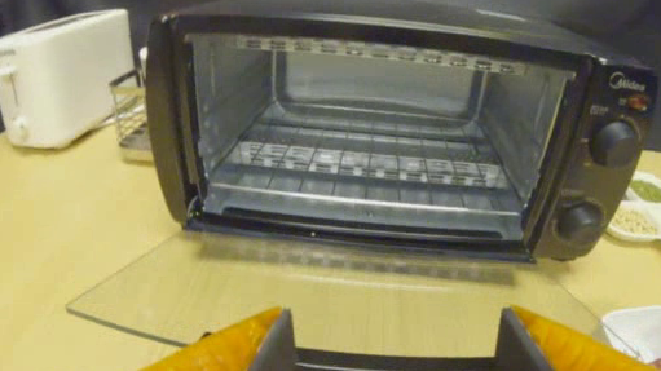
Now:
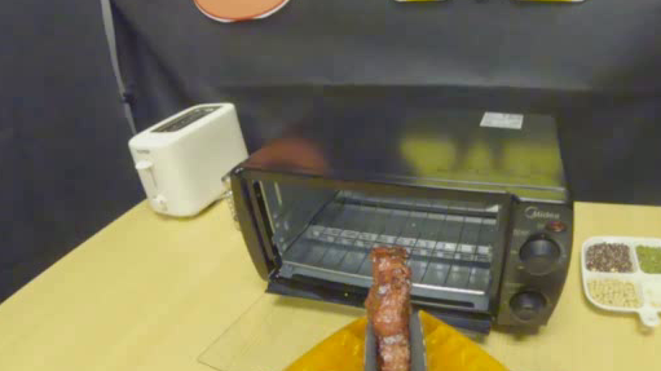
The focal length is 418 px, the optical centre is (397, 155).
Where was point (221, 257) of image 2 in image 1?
[105, 200]
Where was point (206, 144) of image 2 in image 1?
[88, 47]
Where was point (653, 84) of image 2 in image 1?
[606, 26]
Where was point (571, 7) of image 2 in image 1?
out of view
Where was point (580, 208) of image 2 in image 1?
hidden
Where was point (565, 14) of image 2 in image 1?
out of view
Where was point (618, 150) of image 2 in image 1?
hidden
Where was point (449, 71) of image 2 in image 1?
out of view
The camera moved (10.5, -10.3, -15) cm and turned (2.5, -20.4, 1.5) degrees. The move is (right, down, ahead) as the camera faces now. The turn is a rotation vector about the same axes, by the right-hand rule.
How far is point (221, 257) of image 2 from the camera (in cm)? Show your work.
Same point in image 1: (105, 200)
Lens distortion: too large to triangulate
Depth ~ 56.7 cm
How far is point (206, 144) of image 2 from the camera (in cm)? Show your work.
Same point in image 1: (88, 47)
Lens distortion: too large to triangulate
Depth ~ 69.2 cm
